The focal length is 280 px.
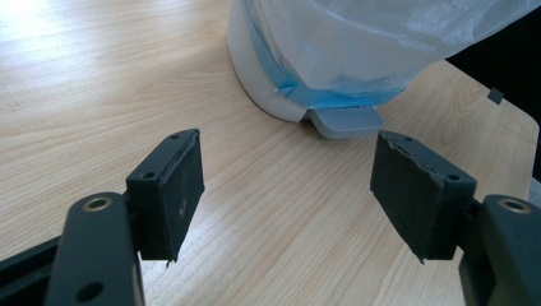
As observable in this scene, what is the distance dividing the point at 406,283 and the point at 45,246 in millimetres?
218

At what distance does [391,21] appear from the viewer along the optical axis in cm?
16.3

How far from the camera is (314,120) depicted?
9.71 inches

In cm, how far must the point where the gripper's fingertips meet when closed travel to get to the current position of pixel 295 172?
12.1

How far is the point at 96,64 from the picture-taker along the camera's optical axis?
0.245 meters

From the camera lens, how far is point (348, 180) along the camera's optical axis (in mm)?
246

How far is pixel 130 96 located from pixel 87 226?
7.82 inches

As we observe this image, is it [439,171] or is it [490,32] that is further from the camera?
[490,32]

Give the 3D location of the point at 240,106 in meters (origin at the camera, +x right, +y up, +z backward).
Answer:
(-0.029, 0.045, -0.264)

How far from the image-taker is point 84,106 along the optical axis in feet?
0.705

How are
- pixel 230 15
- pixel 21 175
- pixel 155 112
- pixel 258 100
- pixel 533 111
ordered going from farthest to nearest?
pixel 533 111 > pixel 230 15 > pixel 258 100 > pixel 155 112 > pixel 21 175

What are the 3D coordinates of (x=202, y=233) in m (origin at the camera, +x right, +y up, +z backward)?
(-0.045, -0.053, -0.182)

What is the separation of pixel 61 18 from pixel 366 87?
0.974 ft

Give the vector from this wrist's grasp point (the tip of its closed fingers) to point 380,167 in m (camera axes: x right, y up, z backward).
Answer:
(0.032, 0.002, 0.009)

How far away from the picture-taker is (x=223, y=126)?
0.243 metres

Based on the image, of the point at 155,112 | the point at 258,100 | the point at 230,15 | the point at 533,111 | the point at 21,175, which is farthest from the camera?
the point at 533,111

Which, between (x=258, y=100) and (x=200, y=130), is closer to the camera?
(x=200, y=130)

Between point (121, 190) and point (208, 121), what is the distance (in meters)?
0.090

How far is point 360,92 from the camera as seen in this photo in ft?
0.794

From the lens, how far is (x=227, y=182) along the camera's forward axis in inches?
8.29

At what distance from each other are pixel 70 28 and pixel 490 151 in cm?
48.6

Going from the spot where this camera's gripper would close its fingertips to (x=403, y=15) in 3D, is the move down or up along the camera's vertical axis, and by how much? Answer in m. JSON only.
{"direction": "up", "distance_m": 0.088}

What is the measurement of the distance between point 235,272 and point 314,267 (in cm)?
5.5

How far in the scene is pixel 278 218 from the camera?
0.204 metres

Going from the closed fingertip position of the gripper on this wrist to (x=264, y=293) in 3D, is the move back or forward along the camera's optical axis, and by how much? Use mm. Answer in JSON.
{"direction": "forward", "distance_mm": 57}

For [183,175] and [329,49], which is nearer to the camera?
[183,175]

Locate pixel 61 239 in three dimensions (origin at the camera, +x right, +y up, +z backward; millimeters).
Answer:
(-45, -18, -59)
